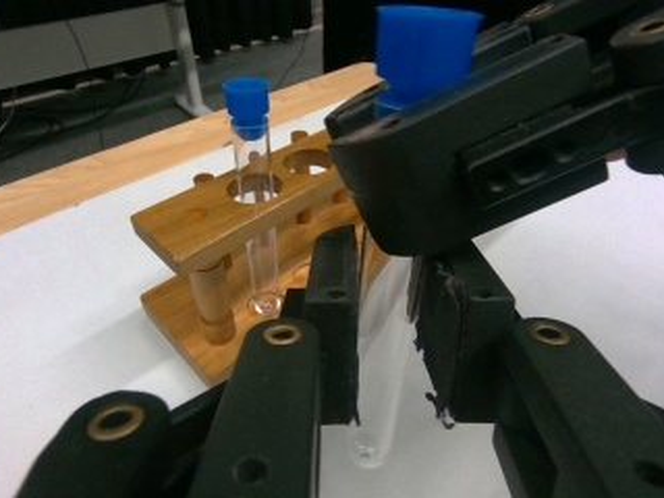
Q1. Please estimate how far point (x=252, y=453) lies from the wooden rack near (x=208, y=223). Reply in plain English.
A1. The 3D distance between point (x=252, y=453) and the wooden rack near (x=208, y=223) comes to 13.0 centimetres.

Q2. Point (x=349, y=389) — depth? Reply in plain English.
A2. The camera depth at point (x=349, y=389) is 8.1 centimetres.

Q3. Order the wooden rack near (x=208, y=223) and point (x=515, y=349) by distance to the camera: which is closest? Reply in plain English.
A3. Weighing the wooden rack near (x=208, y=223) against point (x=515, y=349) for camera distance, the nearer is point (x=515, y=349).

Q4. Is it the case that point (x=25, y=146) is closer to the camera than point (x=266, y=28)?
A4. Yes

Q5. Is point (x=252, y=453) more than 2.8 centimetres from where the picture was taken?
A5. Yes

Q6. What's the distance between point (x=426, y=214) and point (x=266, y=28)? Reply in plain English.
A6. The distance of point (x=426, y=214) from point (x=266, y=28) is about 251.8 centimetres.

Q7. Which is at a greater distance from the camera, point (x=426, y=214) or point (x=295, y=46)? Reply in plain English.
A7. From the camera's viewpoint, the farther of point (x=426, y=214) and point (x=295, y=46) is point (x=295, y=46).

Q8. How far is point (x=295, y=46) away from point (x=515, y=349)? Reply in plain English.
A8. Point (x=295, y=46) and point (x=515, y=349) sit about 252.7 centimetres from each other.

